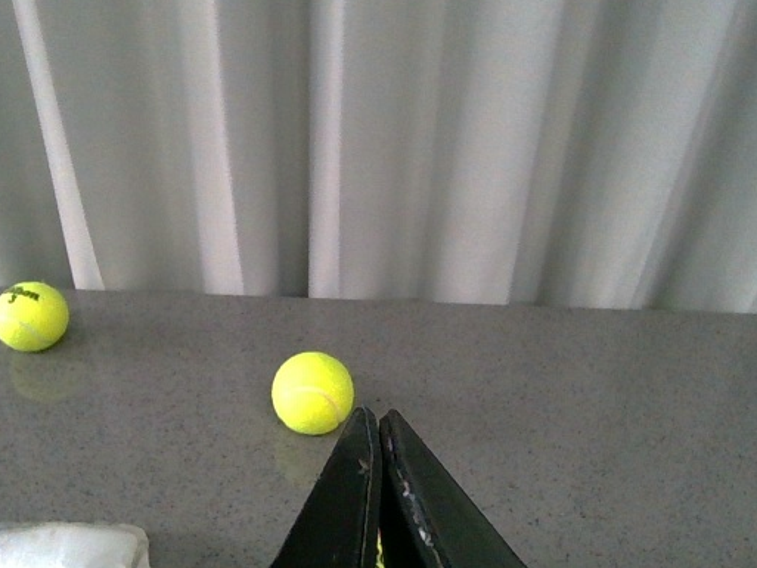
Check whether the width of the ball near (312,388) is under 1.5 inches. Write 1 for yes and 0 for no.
0
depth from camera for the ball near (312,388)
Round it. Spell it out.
Eighteen inches
